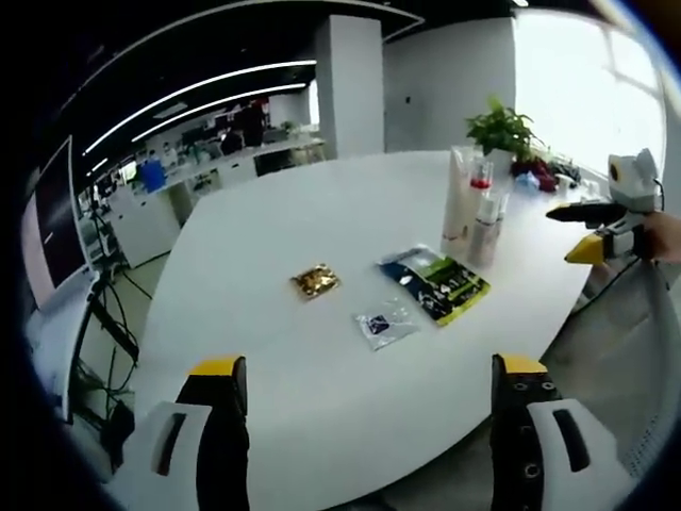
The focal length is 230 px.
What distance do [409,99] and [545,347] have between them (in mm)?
3439

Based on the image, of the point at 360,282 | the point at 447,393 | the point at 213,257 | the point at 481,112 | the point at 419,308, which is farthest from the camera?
the point at 481,112

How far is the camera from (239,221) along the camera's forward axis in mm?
542

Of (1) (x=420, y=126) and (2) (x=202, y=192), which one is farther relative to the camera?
(2) (x=202, y=192)

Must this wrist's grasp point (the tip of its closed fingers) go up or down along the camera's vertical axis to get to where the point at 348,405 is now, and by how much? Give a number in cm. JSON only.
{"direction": "down", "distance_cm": 8.9}

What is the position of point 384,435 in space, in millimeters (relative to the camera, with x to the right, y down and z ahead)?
(20, 159, 161)

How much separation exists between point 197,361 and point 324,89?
9.971ft

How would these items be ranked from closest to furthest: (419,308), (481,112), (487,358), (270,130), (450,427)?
(450,427), (487,358), (419,308), (481,112), (270,130)

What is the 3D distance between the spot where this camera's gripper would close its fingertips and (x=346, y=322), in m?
0.154

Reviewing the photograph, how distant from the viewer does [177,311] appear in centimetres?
28.4

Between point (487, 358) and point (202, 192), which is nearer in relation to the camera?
point (487, 358)

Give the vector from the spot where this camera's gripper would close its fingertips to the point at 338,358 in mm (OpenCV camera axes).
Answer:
(-24, 56, 110)

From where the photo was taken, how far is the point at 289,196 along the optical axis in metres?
0.666

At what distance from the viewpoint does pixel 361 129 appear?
2503mm

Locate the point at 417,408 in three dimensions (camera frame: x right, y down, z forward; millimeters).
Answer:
(53, 141, 181)

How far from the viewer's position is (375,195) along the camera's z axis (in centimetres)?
62.5

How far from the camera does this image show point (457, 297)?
292 millimetres

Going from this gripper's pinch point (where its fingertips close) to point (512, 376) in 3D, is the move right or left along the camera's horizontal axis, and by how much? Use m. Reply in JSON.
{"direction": "right", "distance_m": 0.064}

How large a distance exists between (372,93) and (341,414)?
3081mm

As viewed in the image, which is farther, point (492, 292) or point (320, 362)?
point (492, 292)

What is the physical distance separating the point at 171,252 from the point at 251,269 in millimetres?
327

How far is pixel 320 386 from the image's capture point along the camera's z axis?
205 millimetres

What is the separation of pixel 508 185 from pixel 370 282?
0.782 meters

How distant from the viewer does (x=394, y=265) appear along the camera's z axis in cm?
35.3

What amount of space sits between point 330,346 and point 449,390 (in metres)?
0.142

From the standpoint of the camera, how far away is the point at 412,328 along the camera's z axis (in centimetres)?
26.1

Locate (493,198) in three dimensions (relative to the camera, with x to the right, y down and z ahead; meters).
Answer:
(0.192, -0.094, 0.283)
